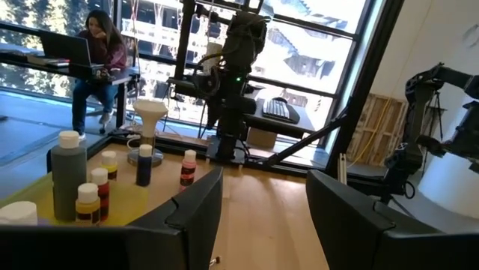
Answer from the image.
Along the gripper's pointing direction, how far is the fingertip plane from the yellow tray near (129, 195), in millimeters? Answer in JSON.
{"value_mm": 306}
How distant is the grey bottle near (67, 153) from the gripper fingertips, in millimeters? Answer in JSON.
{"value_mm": 409}
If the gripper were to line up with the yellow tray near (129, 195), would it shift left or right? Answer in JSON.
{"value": "left"}
